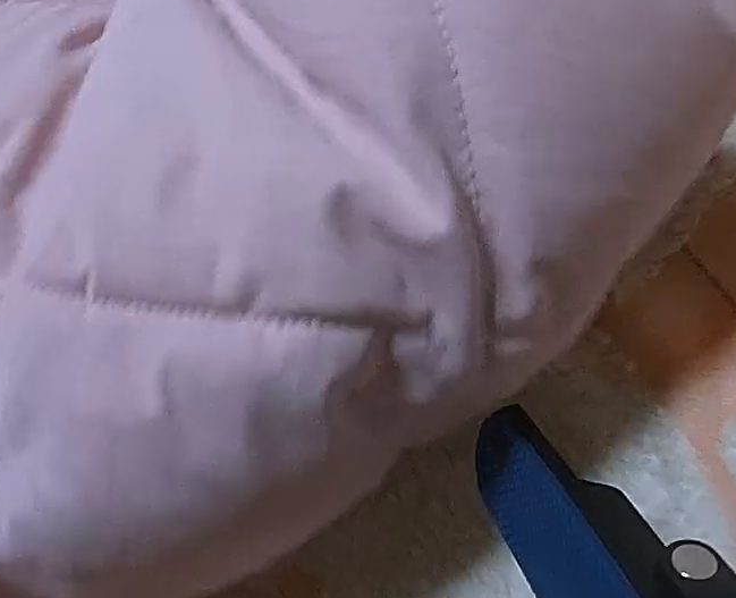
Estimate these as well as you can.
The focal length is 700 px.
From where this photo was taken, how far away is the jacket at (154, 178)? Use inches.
3.6

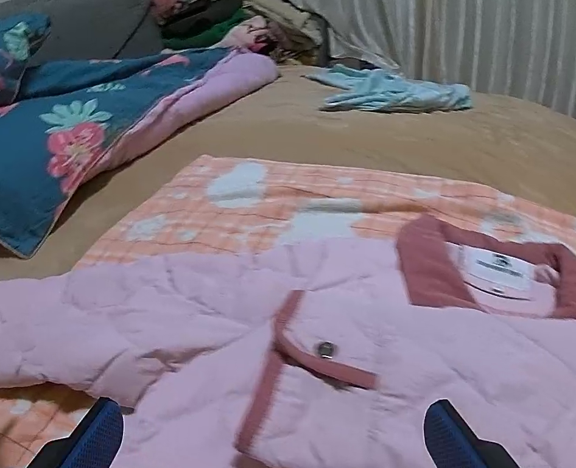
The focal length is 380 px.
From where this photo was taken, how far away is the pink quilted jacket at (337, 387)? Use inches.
8.1

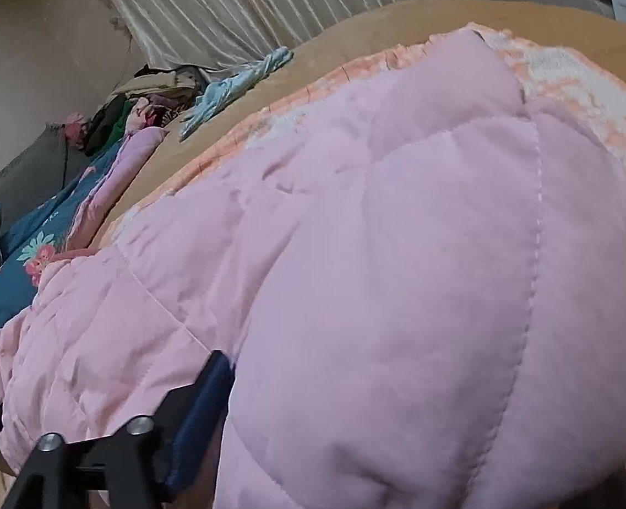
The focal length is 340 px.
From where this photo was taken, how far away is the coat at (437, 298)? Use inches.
2.1

